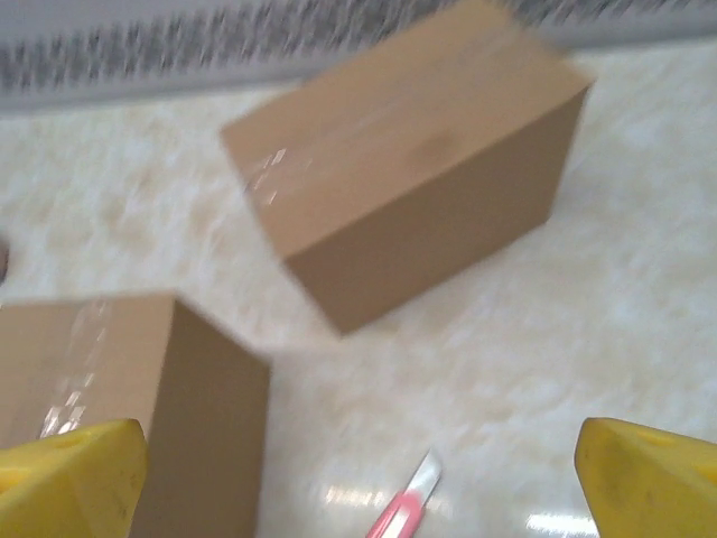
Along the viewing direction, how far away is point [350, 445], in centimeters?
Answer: Estimated at 37 centimeters.
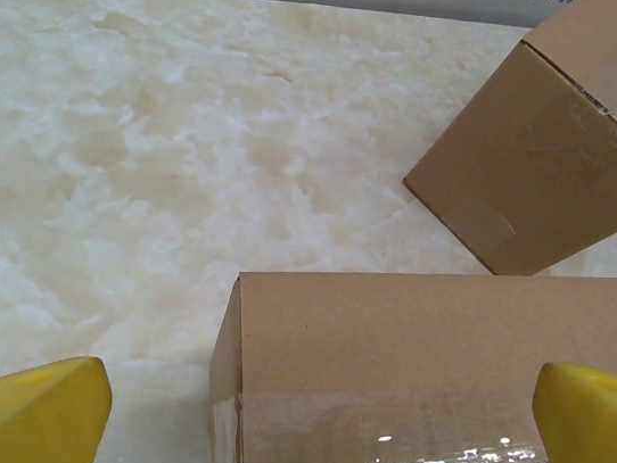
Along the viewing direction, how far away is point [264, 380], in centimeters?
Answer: Estimated at 14 centimeters.
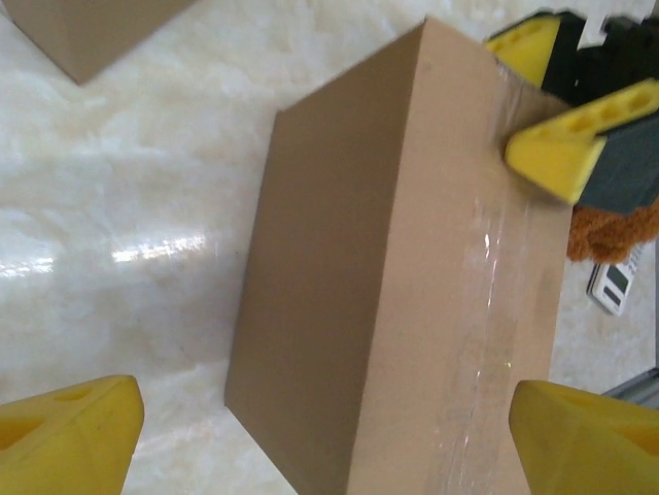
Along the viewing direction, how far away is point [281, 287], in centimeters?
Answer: Estimated at 25 centimeters.
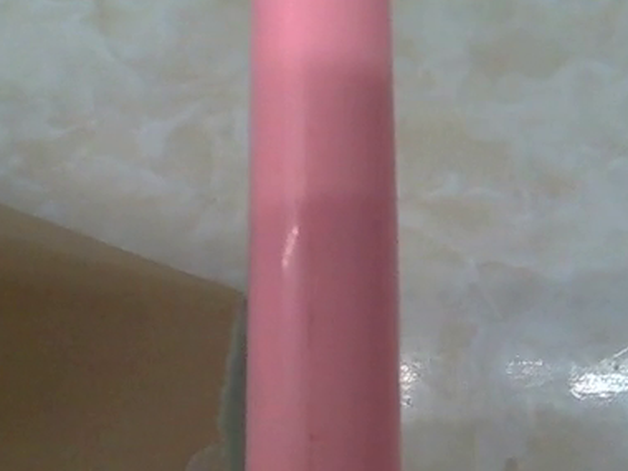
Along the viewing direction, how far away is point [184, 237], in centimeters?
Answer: Estimated at 24 centimeters.
